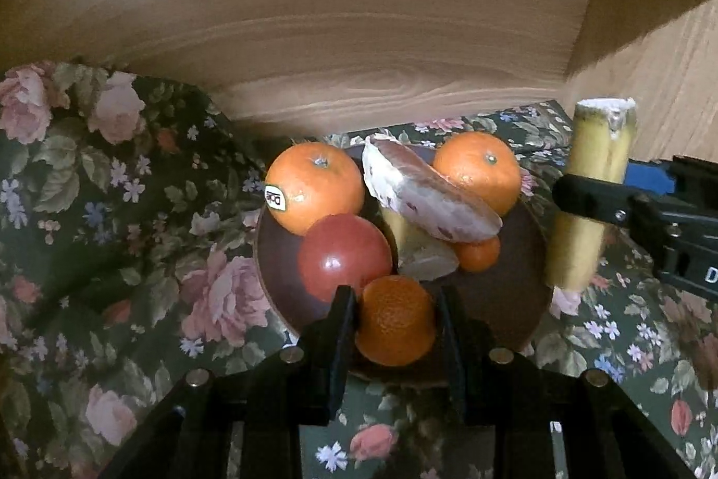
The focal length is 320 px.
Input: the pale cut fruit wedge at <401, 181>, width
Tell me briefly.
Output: Around 0.031 m, I'd say.
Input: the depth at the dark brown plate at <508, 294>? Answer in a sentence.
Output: The camera is 0.192 m from the dark brown plate at <508, 294>.
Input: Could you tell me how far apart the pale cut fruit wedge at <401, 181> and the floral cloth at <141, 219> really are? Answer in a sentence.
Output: My estimate is 0.163 m.
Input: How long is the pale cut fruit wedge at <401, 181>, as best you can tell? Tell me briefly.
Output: Approximately 0.089 m.
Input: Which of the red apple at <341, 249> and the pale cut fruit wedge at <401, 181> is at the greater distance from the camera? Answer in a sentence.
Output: The pale cut fruit wedge is the farther one.
